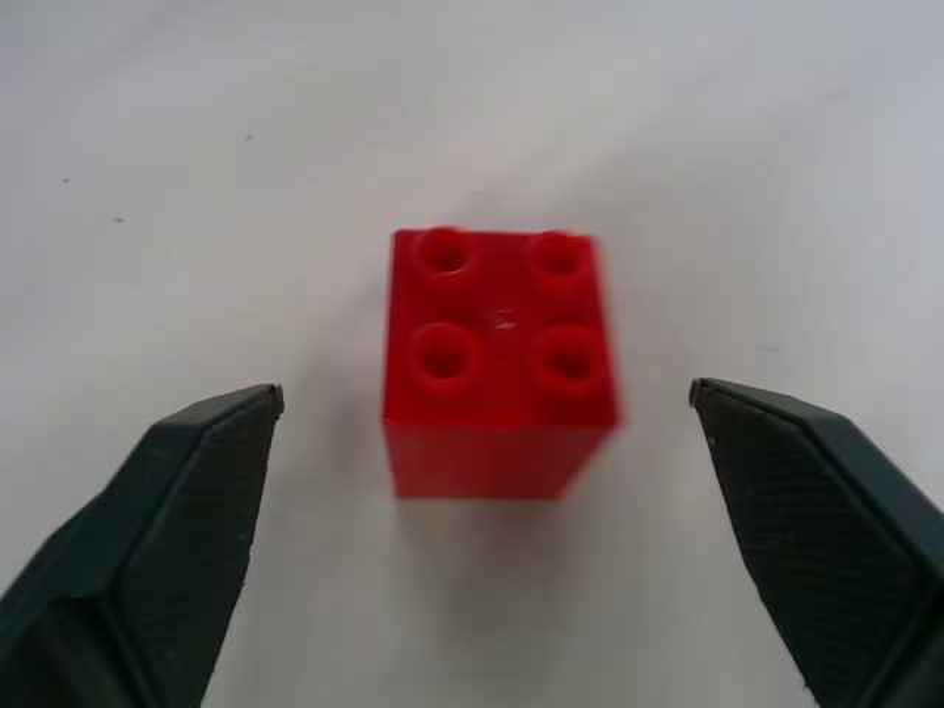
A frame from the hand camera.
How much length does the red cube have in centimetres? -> Physically, the red cube is about 4.9 cm in length.
